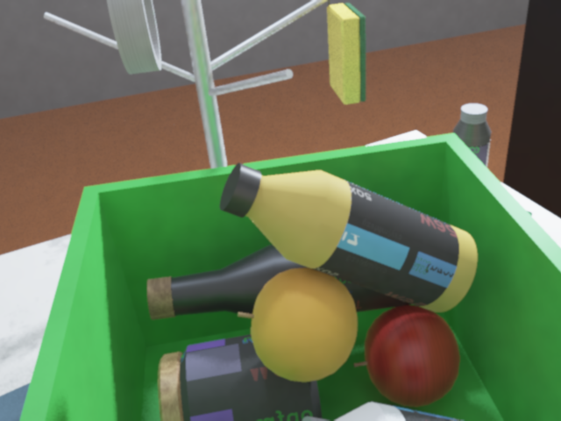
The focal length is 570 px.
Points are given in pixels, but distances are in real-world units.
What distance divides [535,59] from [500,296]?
0.596 meters

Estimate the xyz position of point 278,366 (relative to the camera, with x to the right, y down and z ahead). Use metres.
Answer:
(-0.001, 0.094, 0.347)

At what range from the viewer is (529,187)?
960 mm

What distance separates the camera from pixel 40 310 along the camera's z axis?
596 mm

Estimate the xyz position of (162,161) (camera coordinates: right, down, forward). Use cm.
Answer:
(-45.7, -18.9, 225.1)

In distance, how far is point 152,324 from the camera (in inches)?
20.48

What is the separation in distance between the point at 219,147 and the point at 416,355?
0.304m

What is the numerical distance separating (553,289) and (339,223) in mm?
131

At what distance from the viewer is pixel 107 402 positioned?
0.377 m

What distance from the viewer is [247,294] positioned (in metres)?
0.418

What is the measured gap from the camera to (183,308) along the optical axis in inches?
16.64

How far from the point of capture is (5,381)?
20.42 inches

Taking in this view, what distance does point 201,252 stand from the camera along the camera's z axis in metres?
0.485

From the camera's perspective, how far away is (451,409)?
445mm

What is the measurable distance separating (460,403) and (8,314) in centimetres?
44.5

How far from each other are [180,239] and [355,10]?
0.292 metres

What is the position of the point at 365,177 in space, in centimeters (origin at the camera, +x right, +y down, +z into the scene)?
(7.0, -2.7, 46.9)
